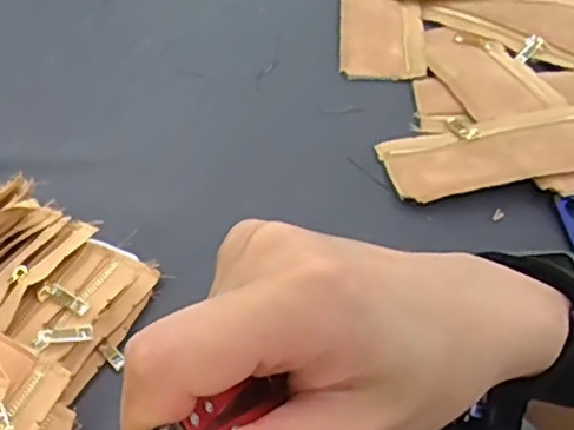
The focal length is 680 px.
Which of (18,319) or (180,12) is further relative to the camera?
(180,12)

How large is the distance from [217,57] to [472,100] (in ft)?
0.79

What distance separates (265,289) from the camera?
5.99 inches

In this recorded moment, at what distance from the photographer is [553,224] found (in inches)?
20.04

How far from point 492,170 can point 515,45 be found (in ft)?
0.63

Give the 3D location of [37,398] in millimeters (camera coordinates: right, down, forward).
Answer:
(-141, 104, 370)

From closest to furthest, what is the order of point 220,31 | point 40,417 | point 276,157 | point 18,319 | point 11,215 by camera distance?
1. point 40,417
2. point 18,319
3. point 11,215
4. point 276,157
5. point 220,31

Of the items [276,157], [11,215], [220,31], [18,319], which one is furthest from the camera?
[220,31]

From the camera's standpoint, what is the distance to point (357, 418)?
0.16 metres

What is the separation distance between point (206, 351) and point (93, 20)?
0.66 metres

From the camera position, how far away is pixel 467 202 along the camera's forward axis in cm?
52.6

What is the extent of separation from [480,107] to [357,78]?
0.11 metres

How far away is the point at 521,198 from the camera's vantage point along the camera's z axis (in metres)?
0.52

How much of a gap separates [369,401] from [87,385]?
0.997 ft

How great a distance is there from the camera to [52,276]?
16.74 inches

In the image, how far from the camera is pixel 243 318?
0.478 feet

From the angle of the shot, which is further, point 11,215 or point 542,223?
point 542,223

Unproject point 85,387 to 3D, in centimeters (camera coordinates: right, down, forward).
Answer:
(-12.8, 10.9, 41.9)

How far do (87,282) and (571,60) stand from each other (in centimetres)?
47.6

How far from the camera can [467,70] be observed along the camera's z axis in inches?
25.07

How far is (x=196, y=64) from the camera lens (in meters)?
0.67

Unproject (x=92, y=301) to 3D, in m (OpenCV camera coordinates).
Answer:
(-0.125, 0.055, 0.425)

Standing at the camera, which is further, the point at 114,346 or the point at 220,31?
the point at 220,31
